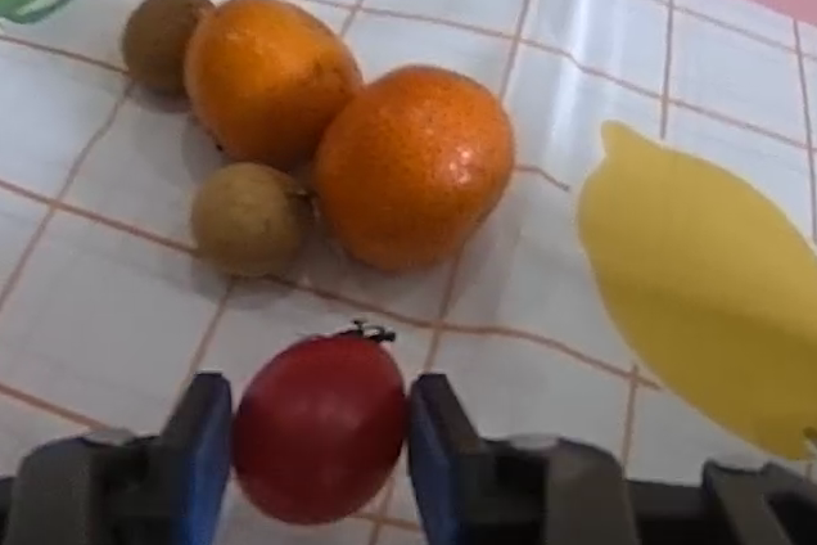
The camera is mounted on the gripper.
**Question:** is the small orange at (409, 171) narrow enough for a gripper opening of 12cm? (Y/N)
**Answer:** Y

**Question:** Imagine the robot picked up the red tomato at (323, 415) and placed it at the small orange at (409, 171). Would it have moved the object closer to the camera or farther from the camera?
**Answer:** farther

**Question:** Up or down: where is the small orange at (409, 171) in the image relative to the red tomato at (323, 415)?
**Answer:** up

